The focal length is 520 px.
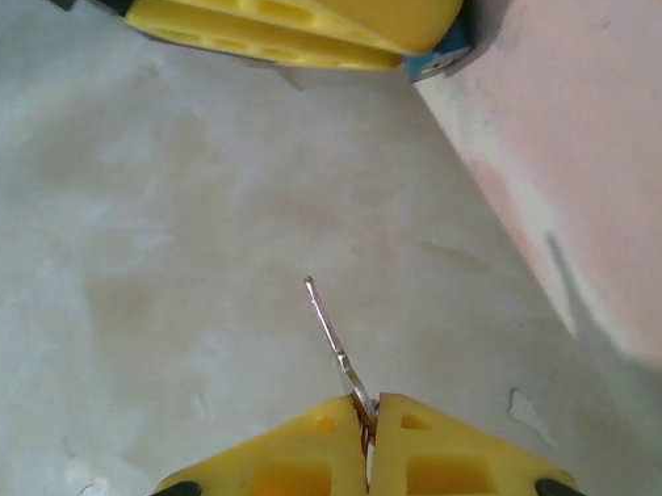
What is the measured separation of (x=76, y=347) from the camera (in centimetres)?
17.2

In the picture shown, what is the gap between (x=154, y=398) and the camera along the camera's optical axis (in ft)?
0.524

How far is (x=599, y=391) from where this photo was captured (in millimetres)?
134

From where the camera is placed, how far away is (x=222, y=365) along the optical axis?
15.9 centimetres

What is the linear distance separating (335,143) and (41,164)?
119 millimetres

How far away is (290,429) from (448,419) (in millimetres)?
25

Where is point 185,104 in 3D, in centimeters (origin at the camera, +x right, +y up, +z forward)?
(-5.7, 5.7, 20.6)

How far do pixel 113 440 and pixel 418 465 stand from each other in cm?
11.7

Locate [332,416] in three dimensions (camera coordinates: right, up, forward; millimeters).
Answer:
(0, -27, 84)

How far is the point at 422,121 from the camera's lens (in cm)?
18.0

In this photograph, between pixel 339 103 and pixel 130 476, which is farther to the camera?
pixel 339 103

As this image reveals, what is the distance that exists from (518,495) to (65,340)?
0.157 meters

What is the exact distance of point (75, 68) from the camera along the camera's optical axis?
22.8 cm

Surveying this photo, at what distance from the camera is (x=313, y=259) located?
0.549 ft

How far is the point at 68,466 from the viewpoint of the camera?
15.7 cm

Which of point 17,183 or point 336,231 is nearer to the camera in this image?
point 336,231

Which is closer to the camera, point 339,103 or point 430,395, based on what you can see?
point 430,395
